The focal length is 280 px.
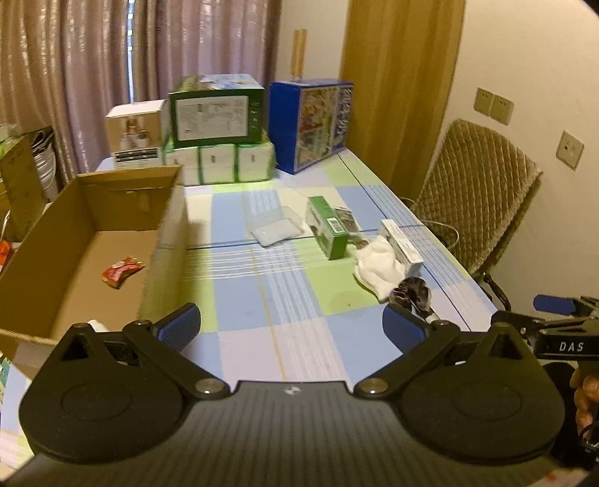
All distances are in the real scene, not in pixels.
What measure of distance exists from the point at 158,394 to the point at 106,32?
1734 mm

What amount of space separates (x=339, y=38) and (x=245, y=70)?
86.7cm

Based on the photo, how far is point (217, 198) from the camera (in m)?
0.596

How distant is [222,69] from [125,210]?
125.8 cm

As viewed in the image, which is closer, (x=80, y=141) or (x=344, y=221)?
(x=344, y=221)

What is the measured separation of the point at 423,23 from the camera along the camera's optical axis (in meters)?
0.687

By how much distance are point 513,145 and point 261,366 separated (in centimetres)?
93.8

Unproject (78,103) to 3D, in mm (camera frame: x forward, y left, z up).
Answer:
(1122, 1241, 778)

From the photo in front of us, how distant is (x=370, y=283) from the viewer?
0.413 m

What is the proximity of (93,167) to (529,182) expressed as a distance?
7.021 feet

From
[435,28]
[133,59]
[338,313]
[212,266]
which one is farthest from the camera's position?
[133,59]

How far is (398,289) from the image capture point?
390 millimetres

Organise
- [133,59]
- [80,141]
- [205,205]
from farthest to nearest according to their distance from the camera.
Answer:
[80,141], [133,59], [205,205]

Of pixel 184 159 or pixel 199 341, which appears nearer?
pixel 199 341

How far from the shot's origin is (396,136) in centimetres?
97.4

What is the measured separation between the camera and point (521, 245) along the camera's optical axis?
0.719 m

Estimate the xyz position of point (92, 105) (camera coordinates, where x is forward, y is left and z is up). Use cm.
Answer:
(118.9, 117.2, 77.0)

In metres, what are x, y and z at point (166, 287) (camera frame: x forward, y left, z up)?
(0.308, 0.151, -0.060)

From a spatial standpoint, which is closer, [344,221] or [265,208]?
[344,221]

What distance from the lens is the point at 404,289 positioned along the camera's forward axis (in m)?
0.388

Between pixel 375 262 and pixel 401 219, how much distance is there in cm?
22.6

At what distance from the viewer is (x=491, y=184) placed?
2.467 feet

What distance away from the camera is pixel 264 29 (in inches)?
48.50
